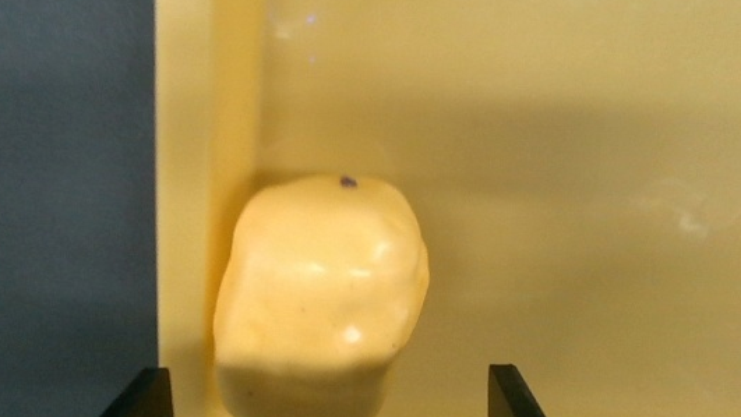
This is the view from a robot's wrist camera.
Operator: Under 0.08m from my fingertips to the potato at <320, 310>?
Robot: Yes.
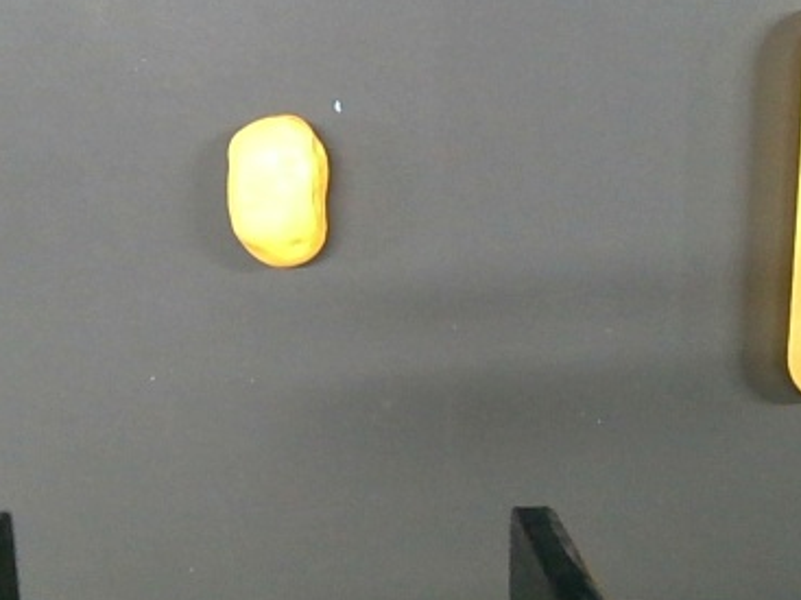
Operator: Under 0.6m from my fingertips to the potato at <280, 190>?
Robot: Yes.
